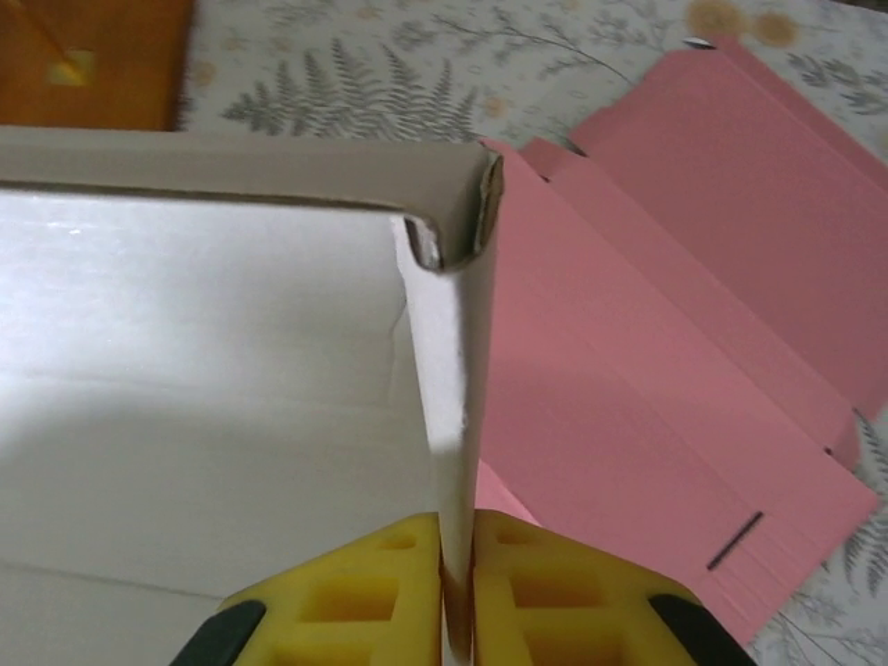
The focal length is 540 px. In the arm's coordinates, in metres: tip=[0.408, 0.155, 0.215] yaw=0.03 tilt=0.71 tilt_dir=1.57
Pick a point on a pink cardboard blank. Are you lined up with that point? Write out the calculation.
Pink cardboard blank: pixel (627, 436)
Where the gripper would land if lowered vertically: (441, 503)
Offset right in the picture ≈ 0.094 m
Offset up in the picture ≈ 0.031 m
Picture right, in the arm's axes = (cos(yaw), sin(yaw)) = (cos(0.03), sin(0.03)) = (1.000, 0.030)
Picture up, in the arm's axes = (-sin(yaw), cos(yaw)) = (-0.030, 1.000)
Move = offset right × picture right + offset up × picture up = 0.094 × (1.000, 0.030) + 0.031 × (-0.030, 1.000) = (0.093, 0.034) m
Target = tip + move = (0.408, 0.155) + (0.093, 0.034) = (0.501, 0.189) m
Distance to move = √(0.093² + 0.034²) = 0.099 m
Lined up (within 0.02 m)? 0.099 ≥ 0.02, so no
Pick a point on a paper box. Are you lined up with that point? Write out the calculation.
Paper box: pixel (211, 294)
Where the gripper would land if lowered vertically: (441, 503)
Offset right in the picture ≈ -0.060 m
Offset up in the picture ≈ 0.057 m
Picture right, in the arm's axes = (cos(yaw), sin(yaw)) = (cos(0.03), sin(0.03)) = (1.000, 0.030)
Picture up, in the arm's axes = (-sin(yaw), cos(yaw)) = (-0.030, 1.000)
Move = offset right × picture right + offset up × picture up = -0.060 × (1.000, 0.030) + 0.057 × (-0.030, 1.000) = (-0.062, 0.055) m
Target = tip + move = (0.408, 0.155) + (-0.062, 0.055) = (0.346, 0.210) m
Distance to move = √((-0.062)² + 0.055²) = 0.083 m
Lined up (within 0.02 m)? 0.083 ≥ 0.02, so no
